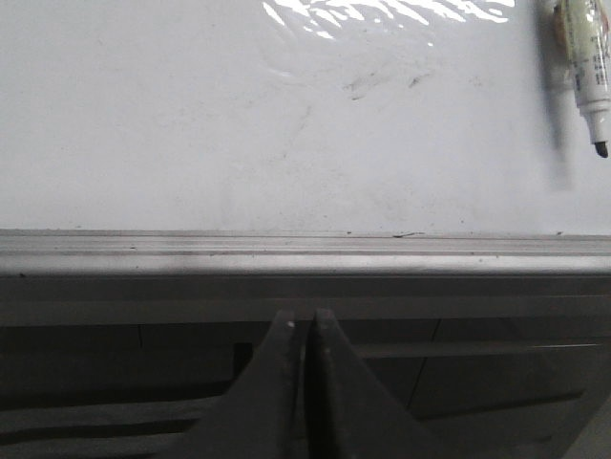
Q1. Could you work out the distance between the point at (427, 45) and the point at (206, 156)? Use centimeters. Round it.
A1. 12 cm

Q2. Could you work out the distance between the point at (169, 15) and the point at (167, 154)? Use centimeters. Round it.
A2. 6 cm

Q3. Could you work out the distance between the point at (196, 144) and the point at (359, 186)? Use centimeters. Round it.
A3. 8 cm

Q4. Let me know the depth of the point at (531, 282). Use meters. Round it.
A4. 0.23 m

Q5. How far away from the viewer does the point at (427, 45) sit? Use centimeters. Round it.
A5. 23 cm

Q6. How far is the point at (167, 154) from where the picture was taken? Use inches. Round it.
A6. 8 in

